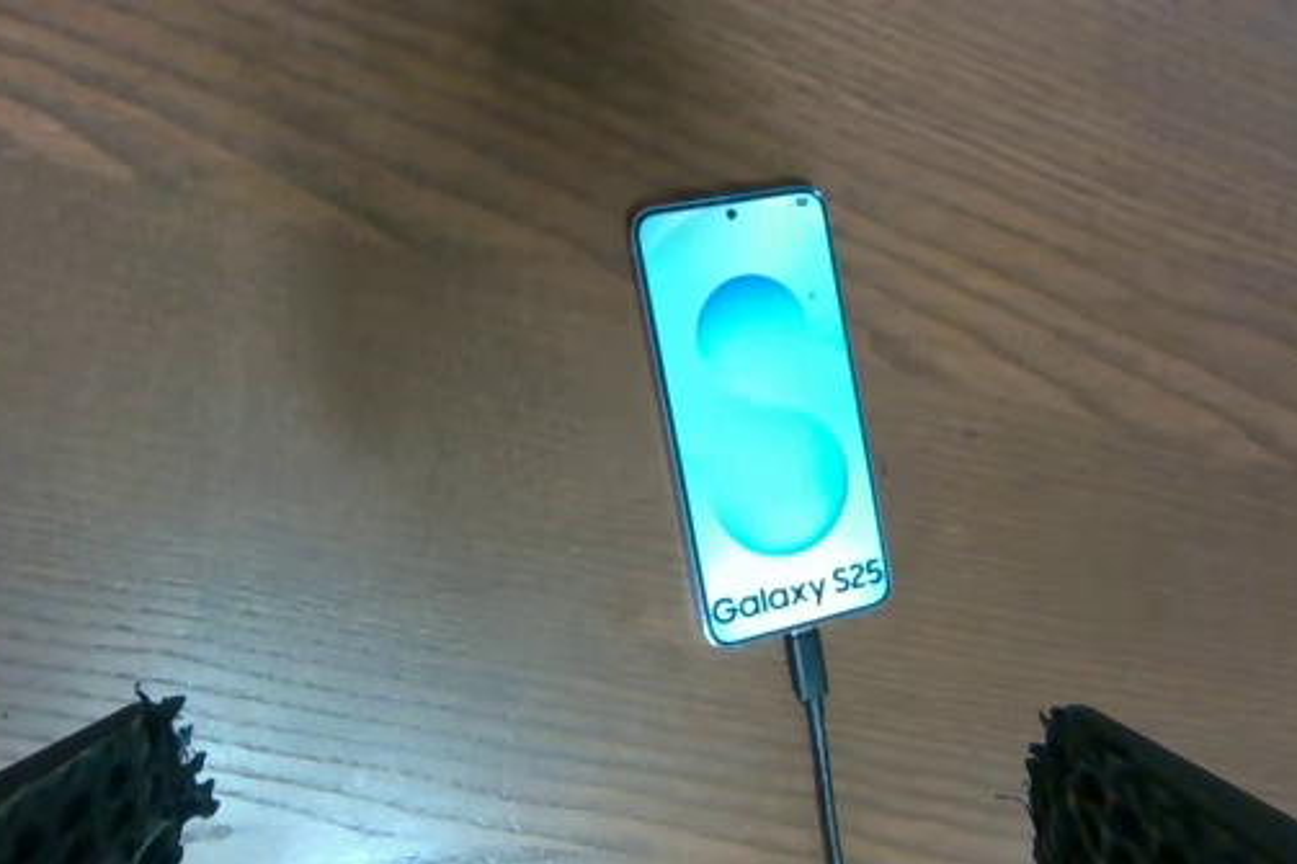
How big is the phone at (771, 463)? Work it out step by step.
Physical size ≈ 14.4 cm
Edges: (723, 195), (800, 624)
Apparent size = √((800 - 723)² + (624 - 195)²) = 436 px
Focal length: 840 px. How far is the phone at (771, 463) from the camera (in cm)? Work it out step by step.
Distance from the camera = focal length · physical size / apparent size = 840 · 14.4 / 436 = 27.7 cm
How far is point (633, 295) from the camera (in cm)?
27.4
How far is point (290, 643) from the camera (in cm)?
25.0
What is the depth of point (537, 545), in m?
0.268
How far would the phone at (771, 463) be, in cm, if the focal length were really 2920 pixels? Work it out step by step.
Distance from the camera = focal length · physical size / apparent size = 2920 · 14.4 / 436 = 96.4 cm
